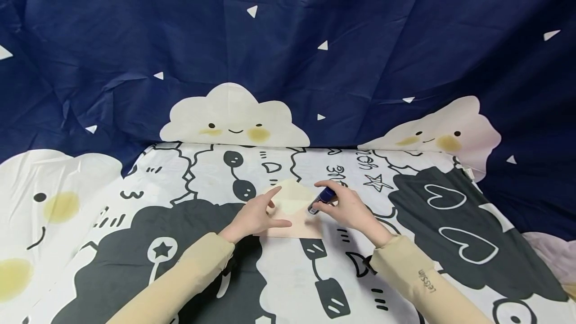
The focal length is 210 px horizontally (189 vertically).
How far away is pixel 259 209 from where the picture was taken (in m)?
0.409

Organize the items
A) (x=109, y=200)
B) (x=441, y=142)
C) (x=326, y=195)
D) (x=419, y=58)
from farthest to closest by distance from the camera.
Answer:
1. (x=441, y=142)
2. (x=109, y=200)
3. (x=419, y=58)
4. (x=326, y=195)

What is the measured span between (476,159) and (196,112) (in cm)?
83.7

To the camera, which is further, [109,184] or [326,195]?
[109,184]

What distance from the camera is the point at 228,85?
543 mm

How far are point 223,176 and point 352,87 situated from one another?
17.65 inches

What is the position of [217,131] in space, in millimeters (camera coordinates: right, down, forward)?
(-209, -106, 685)

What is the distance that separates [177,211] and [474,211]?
2.569 feet

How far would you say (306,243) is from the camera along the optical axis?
492 millimetres

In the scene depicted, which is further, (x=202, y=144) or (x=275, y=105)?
(x=202, y=144)

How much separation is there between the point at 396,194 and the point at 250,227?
0.443 metres

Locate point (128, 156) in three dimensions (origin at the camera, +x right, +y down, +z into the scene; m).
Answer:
(-0.454, -0.018, 0.634)

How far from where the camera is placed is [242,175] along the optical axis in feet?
2.097

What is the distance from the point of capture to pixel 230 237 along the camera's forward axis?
358mm

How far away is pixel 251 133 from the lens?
0.693 metres

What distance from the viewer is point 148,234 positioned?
1.628 ft

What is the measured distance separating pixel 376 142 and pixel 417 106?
209 mm

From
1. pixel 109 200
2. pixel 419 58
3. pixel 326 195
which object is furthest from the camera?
pixel 109 200

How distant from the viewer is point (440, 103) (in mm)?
557

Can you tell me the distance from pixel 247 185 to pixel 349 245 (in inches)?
12.32

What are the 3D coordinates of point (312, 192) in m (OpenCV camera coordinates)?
(0.083, 0.095, 0.595)

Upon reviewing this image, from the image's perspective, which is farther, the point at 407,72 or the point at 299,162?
the point at 299,162

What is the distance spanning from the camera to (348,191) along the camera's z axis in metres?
0.387
